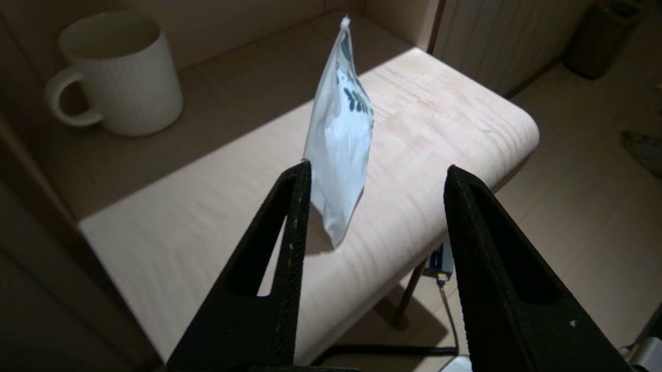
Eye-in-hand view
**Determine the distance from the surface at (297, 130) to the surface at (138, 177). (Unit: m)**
0.166 metres.

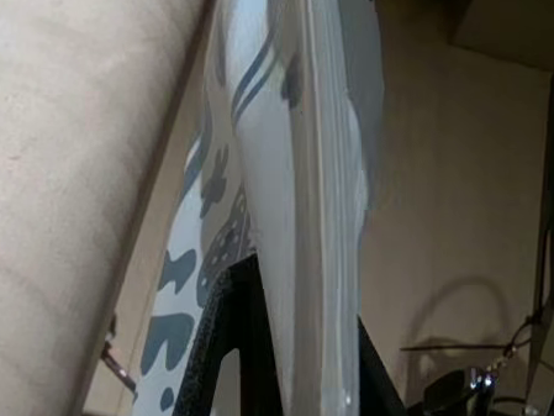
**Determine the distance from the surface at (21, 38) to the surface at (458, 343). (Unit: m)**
0.990 metres.

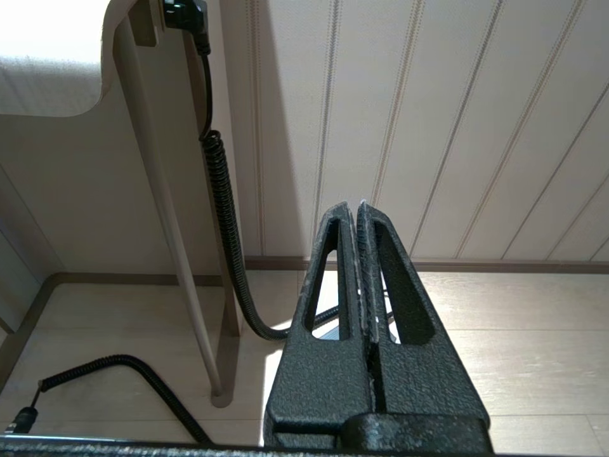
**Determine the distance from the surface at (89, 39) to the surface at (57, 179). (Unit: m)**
0.634 metres.

